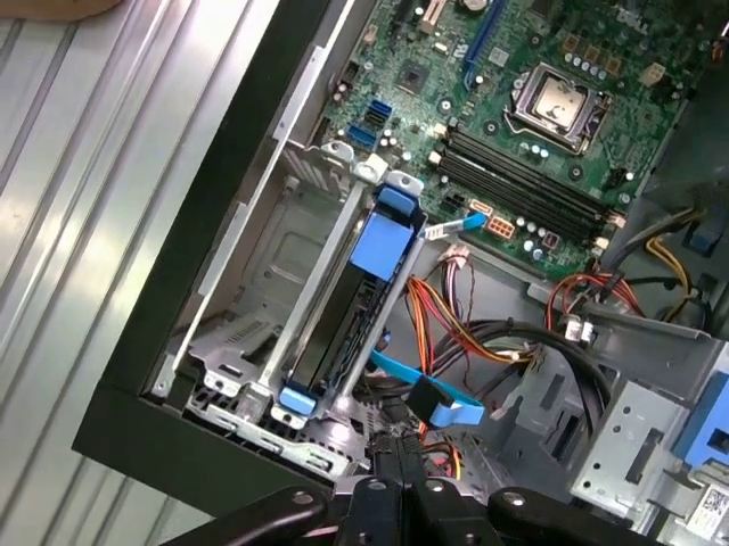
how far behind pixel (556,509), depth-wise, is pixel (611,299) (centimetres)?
Roughly 21.3 centimetres.

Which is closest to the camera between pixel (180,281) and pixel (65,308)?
Pixel (180,281).

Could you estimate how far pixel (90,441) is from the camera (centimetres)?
Roughly 19.7 centimetres.

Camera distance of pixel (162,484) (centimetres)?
Roughly 19.9 centimetres.

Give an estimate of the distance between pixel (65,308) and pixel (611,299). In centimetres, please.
Roughly 42.6 centimetres.

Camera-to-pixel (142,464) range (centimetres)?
Roughly 19.8 centimetres.

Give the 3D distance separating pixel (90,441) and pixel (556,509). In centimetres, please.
Roughly 19.0 centimetres.

